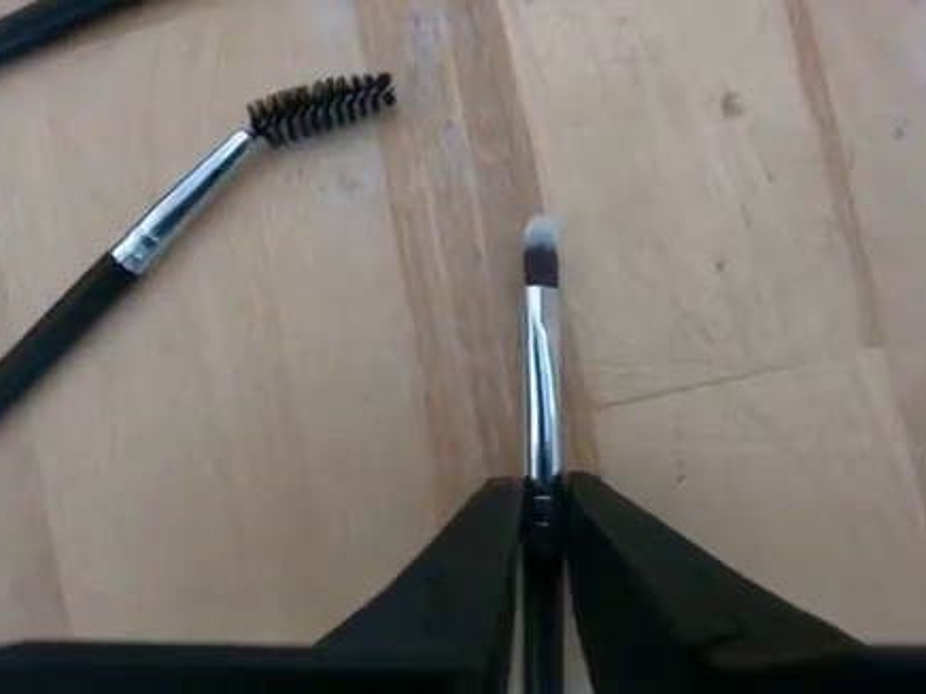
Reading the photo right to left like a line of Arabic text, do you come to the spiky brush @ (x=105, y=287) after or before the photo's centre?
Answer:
After.
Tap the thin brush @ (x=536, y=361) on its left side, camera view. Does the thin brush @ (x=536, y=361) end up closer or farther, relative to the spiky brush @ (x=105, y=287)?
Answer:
Farther.
